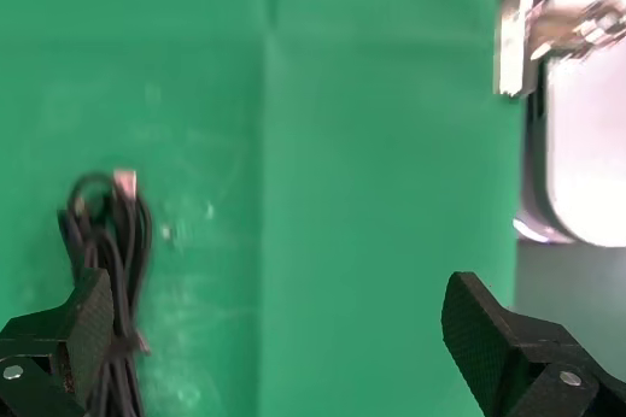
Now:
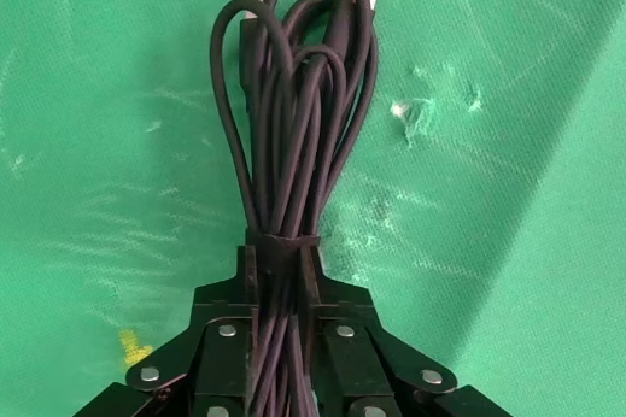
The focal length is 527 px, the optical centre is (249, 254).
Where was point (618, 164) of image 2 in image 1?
[310, 212]
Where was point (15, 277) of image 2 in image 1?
out of view
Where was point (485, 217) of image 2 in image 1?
[244, 272]
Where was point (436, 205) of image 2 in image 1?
[211, 277]
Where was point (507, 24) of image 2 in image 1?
[208, 161]
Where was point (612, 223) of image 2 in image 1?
[323, 247]
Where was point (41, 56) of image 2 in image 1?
out of view
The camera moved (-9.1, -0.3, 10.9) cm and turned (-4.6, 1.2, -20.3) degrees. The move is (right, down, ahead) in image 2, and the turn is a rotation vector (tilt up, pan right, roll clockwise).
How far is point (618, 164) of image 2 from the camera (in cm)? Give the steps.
In image 1: (310, 212)
Lens distortion: small
Corrected for the turn = (310, 212) rotated by (4.6, -1.2, 20.3) degrees = (318, 192)
Parallax in x = 318 - 618 = -300 px
Pixels from centre = 318 - 249 = 69 px
Depth = (focal length * move right - pixels from centre * move ahead) / parallax = (527 * (-9.1) - 69 * 10.9) / (-300) = (-4795.7 - 752.1) / (-300) = -5547.8 / (-300) = 18.5 cm
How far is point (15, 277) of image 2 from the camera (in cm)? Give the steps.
In image 1: out of view, so can't triangulate
Estimated depth: about 18.4 cm
